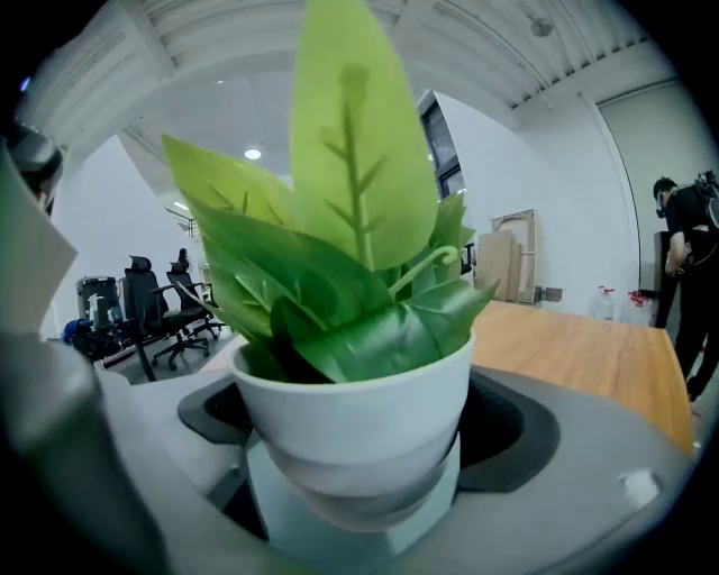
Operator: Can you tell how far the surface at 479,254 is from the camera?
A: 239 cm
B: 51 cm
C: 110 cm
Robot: A
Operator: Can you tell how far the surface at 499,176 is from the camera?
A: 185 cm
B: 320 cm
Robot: A
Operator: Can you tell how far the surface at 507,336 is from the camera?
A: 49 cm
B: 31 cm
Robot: B
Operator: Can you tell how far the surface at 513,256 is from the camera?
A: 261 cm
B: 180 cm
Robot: B
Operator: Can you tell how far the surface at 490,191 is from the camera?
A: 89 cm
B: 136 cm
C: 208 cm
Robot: C
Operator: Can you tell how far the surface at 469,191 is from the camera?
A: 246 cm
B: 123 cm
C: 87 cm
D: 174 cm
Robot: A
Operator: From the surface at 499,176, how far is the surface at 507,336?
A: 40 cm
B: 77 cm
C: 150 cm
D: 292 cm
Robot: D
